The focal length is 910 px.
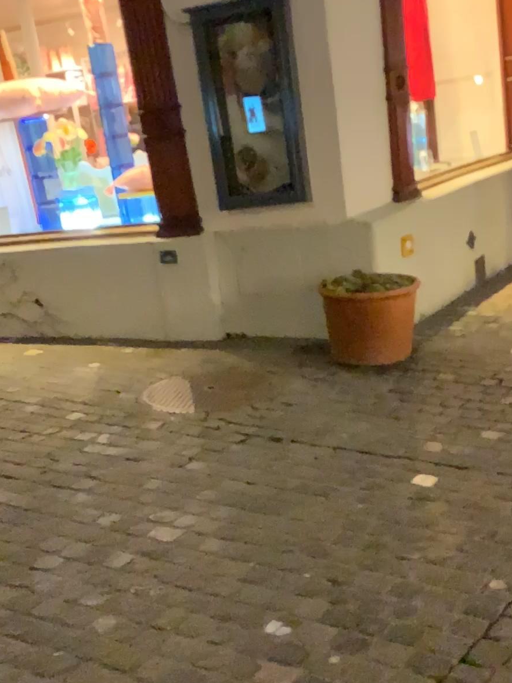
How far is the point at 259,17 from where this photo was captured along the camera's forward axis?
16.1 feet

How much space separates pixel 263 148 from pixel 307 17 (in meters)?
0.69

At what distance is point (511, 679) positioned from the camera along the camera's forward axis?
6.86 feet

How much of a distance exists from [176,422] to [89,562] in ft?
4.22

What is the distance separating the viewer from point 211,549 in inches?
114

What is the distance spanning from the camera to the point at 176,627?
2465mm

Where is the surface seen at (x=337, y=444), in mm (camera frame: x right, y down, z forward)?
(330, 418, 3657)

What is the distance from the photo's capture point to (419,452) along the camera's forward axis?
3.49 metres

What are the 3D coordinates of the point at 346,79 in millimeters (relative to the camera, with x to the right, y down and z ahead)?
(484, -1401, 4979)

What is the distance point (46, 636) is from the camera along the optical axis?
2.48 meters

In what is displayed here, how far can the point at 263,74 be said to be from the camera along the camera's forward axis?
16.2 ft

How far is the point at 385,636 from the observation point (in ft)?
7.66

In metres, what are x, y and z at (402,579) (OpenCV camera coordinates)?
(0.43, 0.70, 2.61)

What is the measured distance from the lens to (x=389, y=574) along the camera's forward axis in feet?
8.66
